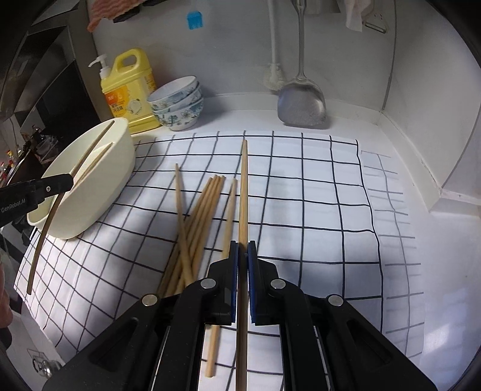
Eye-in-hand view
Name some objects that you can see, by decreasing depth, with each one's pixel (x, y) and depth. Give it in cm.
- floral ceramic bowl: [171, 93], 33.6 cm
- floral ceramic bowl: [184, 118], 33.6 cm
- floral ceramic bowl: [196, 95], 32.1 cm
- yellow detergent bottle: [126, 90], 30.0 cm
- metal spatula: [301, 102], 28.5 cm
- checkered cloth: [331, 216], 20.3 cm

